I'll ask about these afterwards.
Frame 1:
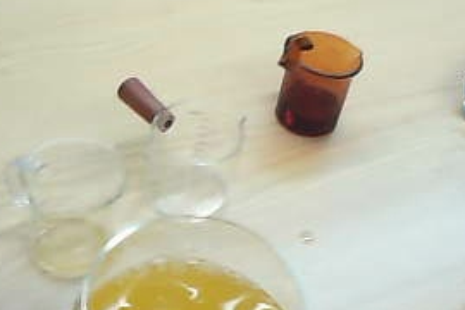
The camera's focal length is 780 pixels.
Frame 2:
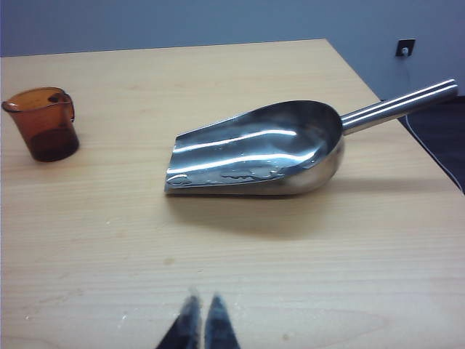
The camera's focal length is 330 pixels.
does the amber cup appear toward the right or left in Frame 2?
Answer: Left.
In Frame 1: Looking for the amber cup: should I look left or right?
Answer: Right.
